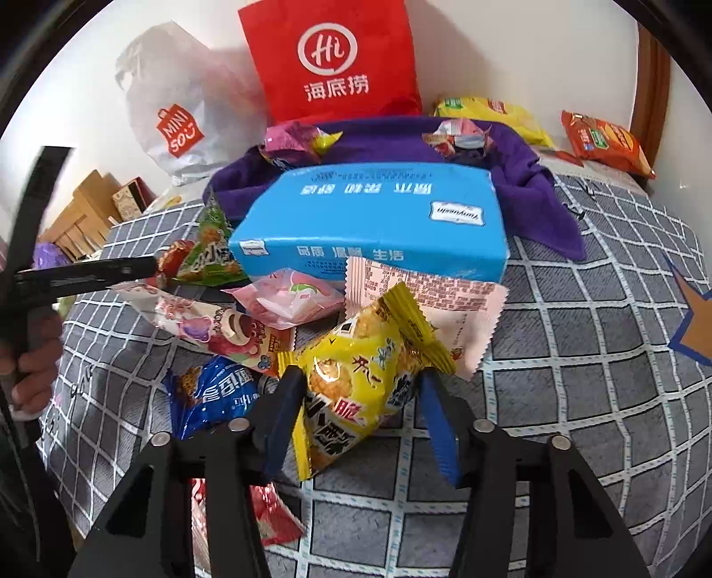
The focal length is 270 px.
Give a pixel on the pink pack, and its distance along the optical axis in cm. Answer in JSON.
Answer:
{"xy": [427, 303], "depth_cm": 12.6}

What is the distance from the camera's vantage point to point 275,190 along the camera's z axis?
166mm

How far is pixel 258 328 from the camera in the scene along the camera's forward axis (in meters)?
0.145

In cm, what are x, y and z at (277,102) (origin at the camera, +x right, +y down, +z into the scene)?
(-12.9, -30.7, 32.2)

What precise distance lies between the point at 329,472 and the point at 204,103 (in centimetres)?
47.2

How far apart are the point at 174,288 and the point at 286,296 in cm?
16.2

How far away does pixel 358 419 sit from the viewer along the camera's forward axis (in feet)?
0.325

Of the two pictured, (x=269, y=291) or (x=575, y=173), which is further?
(x=575, y=173)

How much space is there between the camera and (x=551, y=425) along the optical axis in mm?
106

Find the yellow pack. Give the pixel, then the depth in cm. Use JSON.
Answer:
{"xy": [356, 378], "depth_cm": 9.8}

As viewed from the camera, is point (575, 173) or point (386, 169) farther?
point (575, 173)

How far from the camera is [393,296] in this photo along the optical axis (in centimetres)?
10.1

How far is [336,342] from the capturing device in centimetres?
10.3

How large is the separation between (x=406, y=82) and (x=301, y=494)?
0.423 m

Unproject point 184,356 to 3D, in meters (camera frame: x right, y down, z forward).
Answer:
(-0.128, 0.039, 0.167)

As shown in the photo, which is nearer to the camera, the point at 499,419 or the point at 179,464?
the point at 179,464

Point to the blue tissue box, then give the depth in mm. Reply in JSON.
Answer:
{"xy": [374, 222], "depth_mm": 130}

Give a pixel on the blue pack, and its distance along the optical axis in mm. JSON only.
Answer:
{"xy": [214, 396], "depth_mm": 129}

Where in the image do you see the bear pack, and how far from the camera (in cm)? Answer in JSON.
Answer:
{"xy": [209, 325], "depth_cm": 13.4}

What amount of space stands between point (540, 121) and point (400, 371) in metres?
0.523

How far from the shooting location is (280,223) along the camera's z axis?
0.145 m

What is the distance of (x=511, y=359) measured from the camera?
13.3 cm
